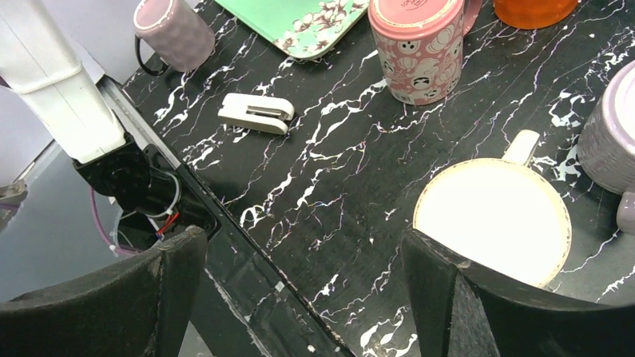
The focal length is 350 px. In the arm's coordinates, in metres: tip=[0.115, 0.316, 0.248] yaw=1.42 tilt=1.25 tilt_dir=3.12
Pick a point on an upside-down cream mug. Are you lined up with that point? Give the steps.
Upside-down cream mug: at (492, 220)
Going straight down, the gripper lands at: (392, 286)
Gap right in the image: about 0.089 m
Gap up in the image: about 0.031 m
Image right, in the arm's axes = (cos(yaw), sin(yaw)) = (cos(1.42), sin(1.42)) = (0.150, 0.989)
Image up, in the arm's axes = (-sin(yaw), cos(yaw)) = (-0.989, 0.150)
Move = gap right * image right + gap up * image up = 0.089 * (0.150, 0.989) + 0.031 * (-0.989, 0.150) = (-0.017, 0.093) m
Goal = tip + move = (0.115, 0.316) + (-0.017, 0.093) = (0.098, 0.409) m
Length of the move = sqrt((-0.017)^2 + 0.093^2) = 0.095 m
Lined up (within 0.02 m)? 0.095 >= 0.02, so no
